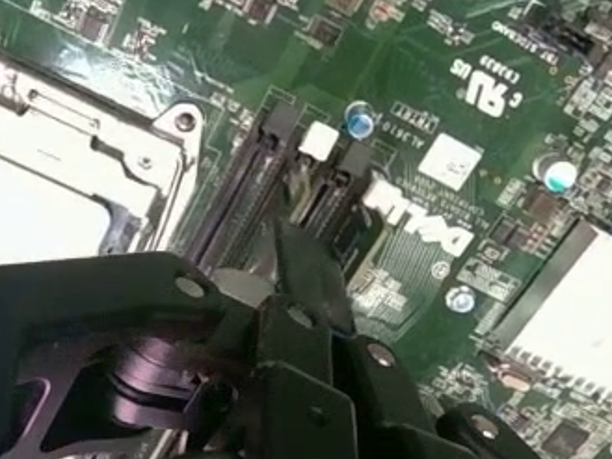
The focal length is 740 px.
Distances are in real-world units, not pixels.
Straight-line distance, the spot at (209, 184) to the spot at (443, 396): 10.0 cm.
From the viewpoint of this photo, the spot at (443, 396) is 23.0 cm away.
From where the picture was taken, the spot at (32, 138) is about 18.2 cm away.
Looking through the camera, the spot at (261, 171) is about 19.5 cm away.
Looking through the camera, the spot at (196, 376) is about 11.4 cm away.
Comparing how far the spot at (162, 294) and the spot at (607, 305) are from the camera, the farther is the spot at (607, 305).
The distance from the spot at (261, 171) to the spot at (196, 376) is 8.9 cm.
